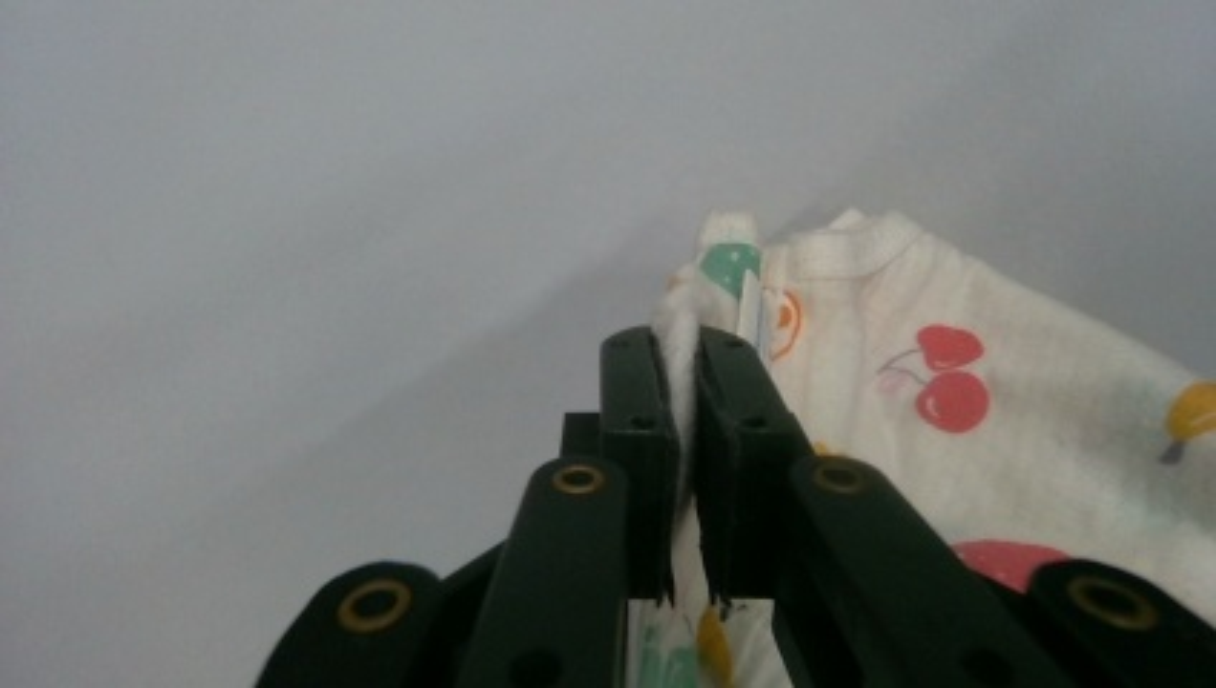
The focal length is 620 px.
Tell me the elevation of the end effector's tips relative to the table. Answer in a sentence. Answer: The drop is 0.043 metres.
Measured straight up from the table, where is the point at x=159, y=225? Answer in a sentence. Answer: Its height is 0.000 metres.
